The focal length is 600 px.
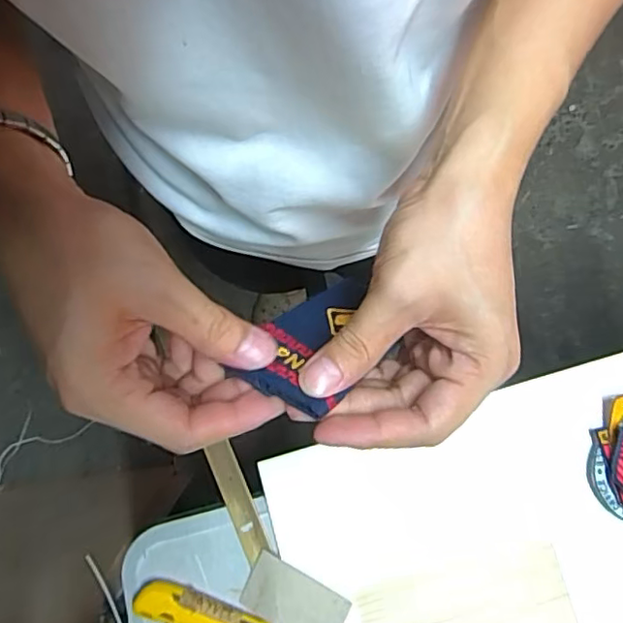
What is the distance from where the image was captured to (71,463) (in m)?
1.35

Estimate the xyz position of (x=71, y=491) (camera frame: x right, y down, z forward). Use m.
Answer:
(-0.471, 0.355, 1.258)

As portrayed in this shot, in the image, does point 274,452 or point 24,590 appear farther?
point 24,590

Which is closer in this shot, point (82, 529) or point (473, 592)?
point (473, 592)

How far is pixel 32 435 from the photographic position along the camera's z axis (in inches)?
53.45

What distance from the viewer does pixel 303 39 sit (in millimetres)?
264

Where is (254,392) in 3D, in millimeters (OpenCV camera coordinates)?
(-24, 36, 274)

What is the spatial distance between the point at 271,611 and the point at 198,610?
6.8cm

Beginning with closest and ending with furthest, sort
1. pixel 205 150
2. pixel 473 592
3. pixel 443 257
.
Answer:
pixel 443 257, pixel 205 150, pixel 473 592

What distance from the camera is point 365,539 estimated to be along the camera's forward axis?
2.038ft

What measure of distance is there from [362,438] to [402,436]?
0.02 m

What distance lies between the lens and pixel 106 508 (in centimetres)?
116.1

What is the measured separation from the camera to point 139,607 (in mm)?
590

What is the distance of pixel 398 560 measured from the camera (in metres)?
0.62

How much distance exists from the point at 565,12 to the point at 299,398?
21.9 centimetres

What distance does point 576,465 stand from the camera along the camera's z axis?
1.975ft

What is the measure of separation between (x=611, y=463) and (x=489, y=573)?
16.4 centimetres

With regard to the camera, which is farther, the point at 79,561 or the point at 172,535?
the point at 79,561

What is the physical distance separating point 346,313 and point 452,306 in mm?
72

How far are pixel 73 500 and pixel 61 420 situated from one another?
0.21m

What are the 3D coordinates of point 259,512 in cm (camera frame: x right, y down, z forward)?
(-4.8, 19.4, 60.3)

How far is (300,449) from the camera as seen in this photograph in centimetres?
62.0

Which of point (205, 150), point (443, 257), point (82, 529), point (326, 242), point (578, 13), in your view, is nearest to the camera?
point (443, 257)
